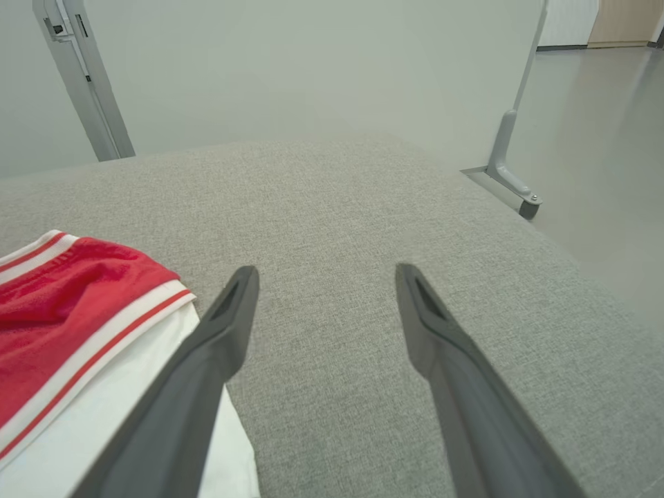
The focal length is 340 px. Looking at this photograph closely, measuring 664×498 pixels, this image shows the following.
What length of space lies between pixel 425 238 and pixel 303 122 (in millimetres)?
585

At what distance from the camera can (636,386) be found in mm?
189

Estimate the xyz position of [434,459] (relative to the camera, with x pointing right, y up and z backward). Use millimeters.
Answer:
(47, -97, -159)

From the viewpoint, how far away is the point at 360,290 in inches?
8.99

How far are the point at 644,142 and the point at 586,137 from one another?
0.894 feet

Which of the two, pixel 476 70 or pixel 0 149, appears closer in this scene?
pixel 0 149

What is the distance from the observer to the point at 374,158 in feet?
1.311

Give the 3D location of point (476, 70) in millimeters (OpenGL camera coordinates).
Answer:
(345, 427, -826)

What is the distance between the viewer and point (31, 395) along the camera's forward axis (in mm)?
157

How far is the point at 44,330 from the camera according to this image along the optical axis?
18.6cm

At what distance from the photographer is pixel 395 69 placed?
76.4 centimetres

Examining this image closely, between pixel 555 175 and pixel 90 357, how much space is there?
141.7 cm

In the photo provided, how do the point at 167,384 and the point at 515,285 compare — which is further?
the point at 515,285

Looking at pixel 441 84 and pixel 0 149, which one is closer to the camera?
pixel 0 149

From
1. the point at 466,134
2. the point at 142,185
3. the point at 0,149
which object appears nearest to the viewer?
the point at 142,185

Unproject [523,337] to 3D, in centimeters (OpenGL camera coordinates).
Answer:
(11.3, -5.3, -20.8)

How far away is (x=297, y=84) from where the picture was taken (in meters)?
0.718

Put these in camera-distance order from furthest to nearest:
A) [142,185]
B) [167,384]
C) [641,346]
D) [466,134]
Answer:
[466,134] → [142,185] → [641,346] → [167,384]

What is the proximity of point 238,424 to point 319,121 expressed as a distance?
0.724 metres

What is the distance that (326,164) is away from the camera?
0.376 meters

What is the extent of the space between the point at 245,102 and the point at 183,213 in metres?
0.502

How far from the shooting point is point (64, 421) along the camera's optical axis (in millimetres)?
155

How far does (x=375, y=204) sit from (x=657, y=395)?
0.222 m
